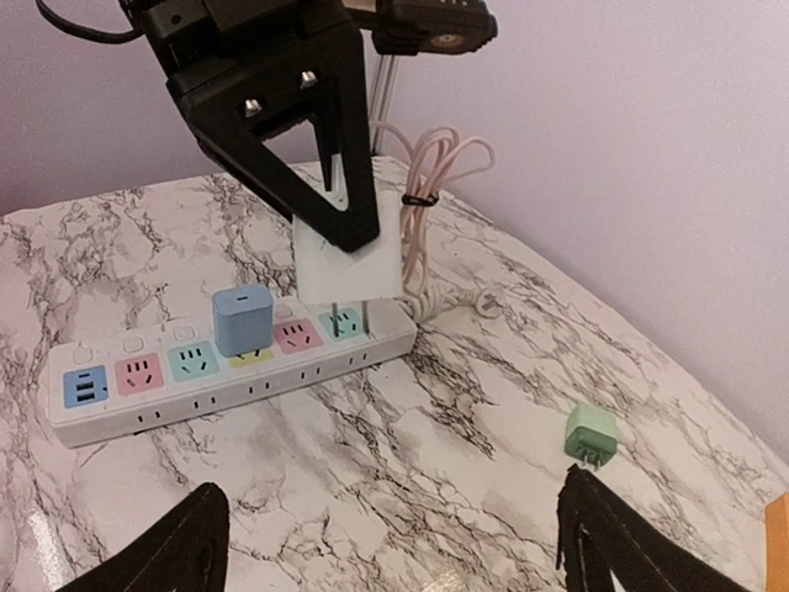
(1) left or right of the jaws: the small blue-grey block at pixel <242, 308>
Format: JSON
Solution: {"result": "left"}
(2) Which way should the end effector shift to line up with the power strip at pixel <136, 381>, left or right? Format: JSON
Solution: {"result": "left"}
